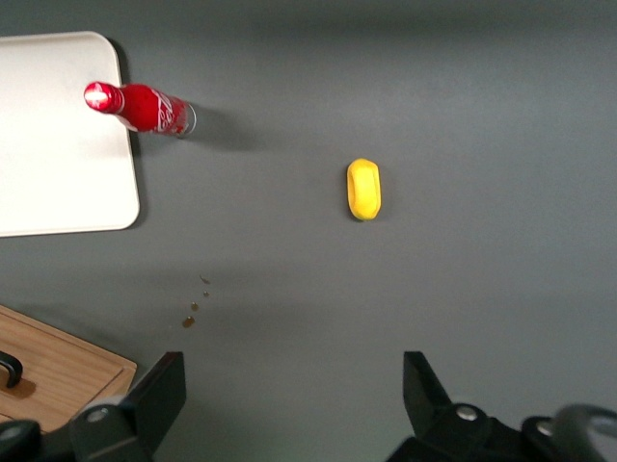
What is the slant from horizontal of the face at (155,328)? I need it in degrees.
0 deg

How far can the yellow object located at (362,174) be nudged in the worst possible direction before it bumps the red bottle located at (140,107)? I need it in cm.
21.2cm

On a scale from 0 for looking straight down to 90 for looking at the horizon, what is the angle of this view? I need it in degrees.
10 deg

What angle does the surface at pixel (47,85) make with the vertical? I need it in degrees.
89 deg

